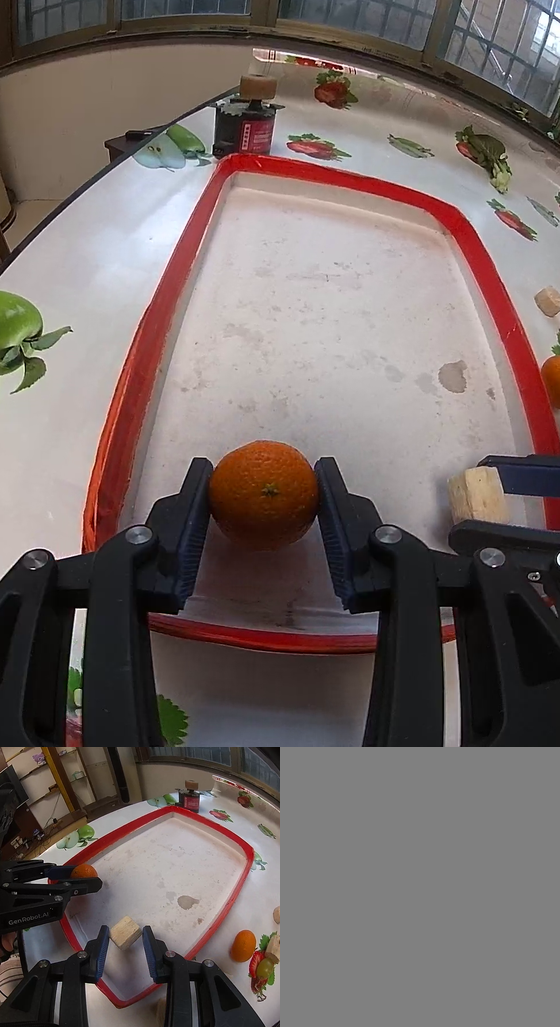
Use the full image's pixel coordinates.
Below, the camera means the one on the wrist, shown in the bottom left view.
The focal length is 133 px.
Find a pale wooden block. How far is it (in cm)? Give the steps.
Position in the image: (126, 932)
Edges: (113, 942), (136, 923)
Size in the image = sqrt((136 - 113)^2 + (942 - 923)^2) = 30 px
Physical size ≈ 2.7 cm
Distance from the camera = focal length * physical size / size in the image = 133 * 2.7 / 30 = 12.0 cm
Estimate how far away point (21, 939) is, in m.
0.166
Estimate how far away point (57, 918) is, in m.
0.094
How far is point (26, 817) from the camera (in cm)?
123.7
